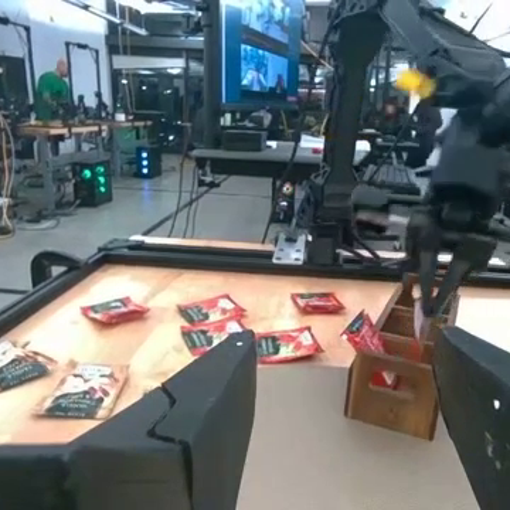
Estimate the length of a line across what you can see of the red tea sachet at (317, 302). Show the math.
Physical span ≈ 6.5 cm
Edge pixels: (293, 302), (340, 302)
Apparent span = 340 − 293 = 47 px
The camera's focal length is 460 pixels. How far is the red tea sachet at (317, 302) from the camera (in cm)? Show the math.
Distance from the camera = focal length × physical span / apparent span = 460 × 6.5 / 47 = 63.6 cm
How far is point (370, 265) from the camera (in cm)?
77.2
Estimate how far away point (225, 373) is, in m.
0.080
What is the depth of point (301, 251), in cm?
80.7
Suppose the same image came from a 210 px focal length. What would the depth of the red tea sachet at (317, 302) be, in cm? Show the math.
Distance from the camera = focal length × physical span / apparent span = 210 × 6.5 / 47 = 29.0 cm
